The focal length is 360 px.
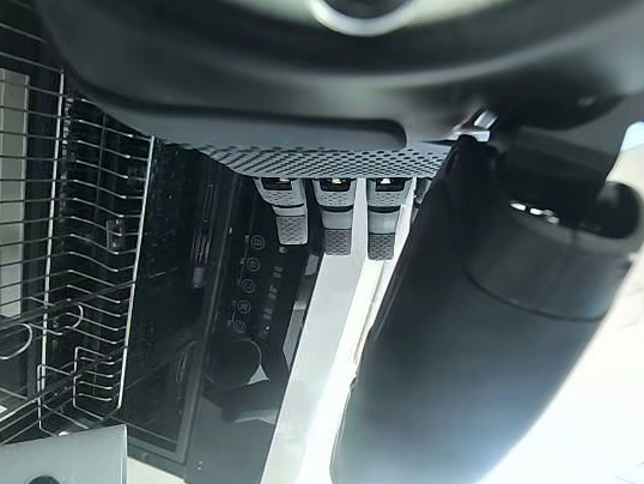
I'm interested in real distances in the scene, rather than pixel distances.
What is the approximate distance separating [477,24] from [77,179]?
0.469 m

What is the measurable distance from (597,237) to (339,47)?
0.042 meters

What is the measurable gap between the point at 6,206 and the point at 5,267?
0.072m

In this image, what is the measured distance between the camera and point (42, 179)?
1.398 feet

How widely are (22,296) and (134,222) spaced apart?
17.5cm

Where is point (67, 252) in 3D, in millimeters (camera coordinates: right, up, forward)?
(-281, -12, 439)

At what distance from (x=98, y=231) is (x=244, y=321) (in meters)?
0.189

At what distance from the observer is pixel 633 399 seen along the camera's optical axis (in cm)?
61.9

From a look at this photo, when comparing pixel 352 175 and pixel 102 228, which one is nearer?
pixel 352 175

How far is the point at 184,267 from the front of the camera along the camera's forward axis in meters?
0.411

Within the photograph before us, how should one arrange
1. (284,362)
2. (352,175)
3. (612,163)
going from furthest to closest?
(284,362), (352,175), (612,163)

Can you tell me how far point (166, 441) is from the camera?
0.468 m

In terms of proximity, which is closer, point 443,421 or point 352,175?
point 443,421

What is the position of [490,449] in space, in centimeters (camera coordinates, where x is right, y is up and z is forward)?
(3.1, -3.8, 6.4)

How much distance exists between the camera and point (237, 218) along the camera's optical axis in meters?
0.375

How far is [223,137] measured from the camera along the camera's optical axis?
0.066 metres

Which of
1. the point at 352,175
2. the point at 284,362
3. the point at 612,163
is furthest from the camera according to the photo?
the point at 284,362

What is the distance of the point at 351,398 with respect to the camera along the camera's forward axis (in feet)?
0.258

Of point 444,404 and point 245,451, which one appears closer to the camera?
point 444,404

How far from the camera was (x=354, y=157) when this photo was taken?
0.097 meters

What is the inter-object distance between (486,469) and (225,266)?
1.138 ft

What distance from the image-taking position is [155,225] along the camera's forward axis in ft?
1.346

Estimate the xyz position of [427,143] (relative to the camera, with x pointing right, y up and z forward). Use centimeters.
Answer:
(2.3, 2.2, 7.8)
